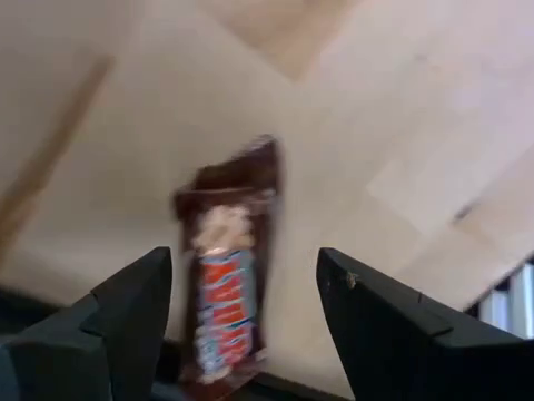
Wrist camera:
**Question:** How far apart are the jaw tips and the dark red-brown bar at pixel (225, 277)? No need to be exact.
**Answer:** I estimate 0.01 meters.

